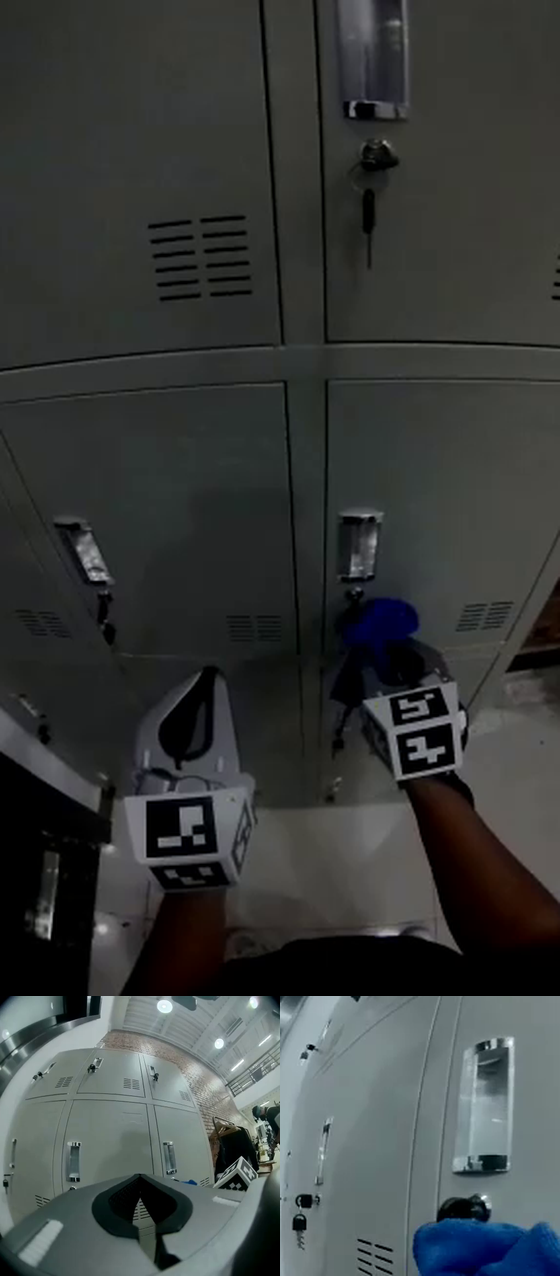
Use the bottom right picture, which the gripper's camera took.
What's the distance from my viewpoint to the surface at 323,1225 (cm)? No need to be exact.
29
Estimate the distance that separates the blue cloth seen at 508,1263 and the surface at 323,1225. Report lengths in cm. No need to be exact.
30
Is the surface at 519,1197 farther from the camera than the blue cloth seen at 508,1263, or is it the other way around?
surface at 519,1197
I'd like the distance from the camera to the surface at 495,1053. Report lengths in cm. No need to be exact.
15
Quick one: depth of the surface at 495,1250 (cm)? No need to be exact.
8
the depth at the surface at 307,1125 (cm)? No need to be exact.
48
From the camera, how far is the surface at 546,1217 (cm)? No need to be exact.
9
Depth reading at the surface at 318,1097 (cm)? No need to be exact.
46
